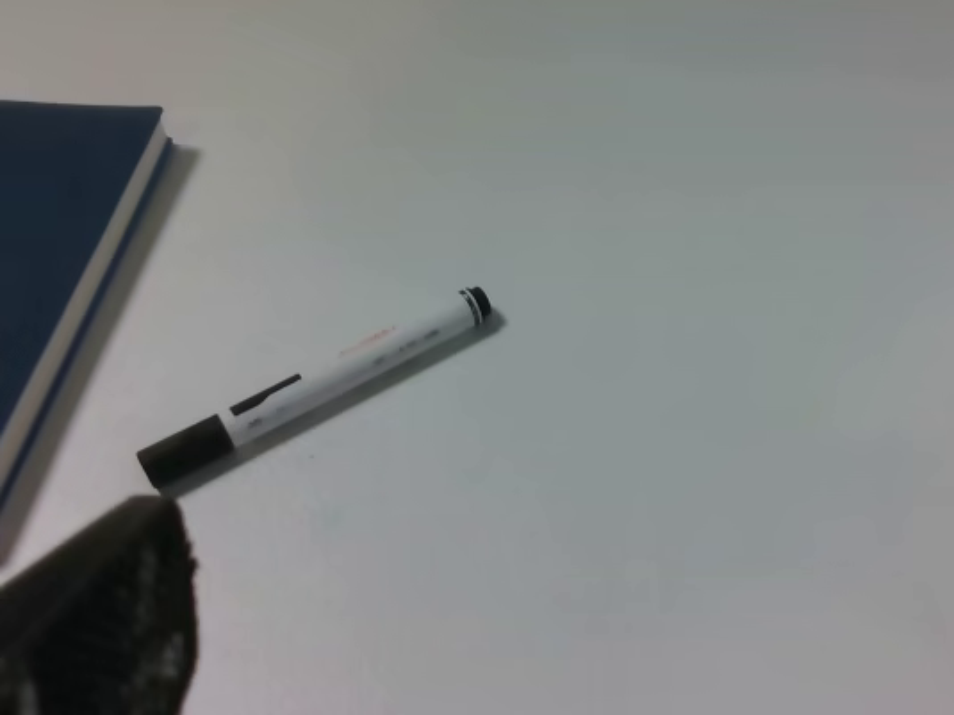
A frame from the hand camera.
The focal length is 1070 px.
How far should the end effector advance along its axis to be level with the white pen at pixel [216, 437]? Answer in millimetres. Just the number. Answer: 251
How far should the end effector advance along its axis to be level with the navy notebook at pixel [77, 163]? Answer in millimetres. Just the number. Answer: 363
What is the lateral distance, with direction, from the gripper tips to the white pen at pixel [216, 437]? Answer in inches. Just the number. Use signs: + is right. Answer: -5
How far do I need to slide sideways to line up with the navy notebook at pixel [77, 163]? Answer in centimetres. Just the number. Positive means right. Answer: -22
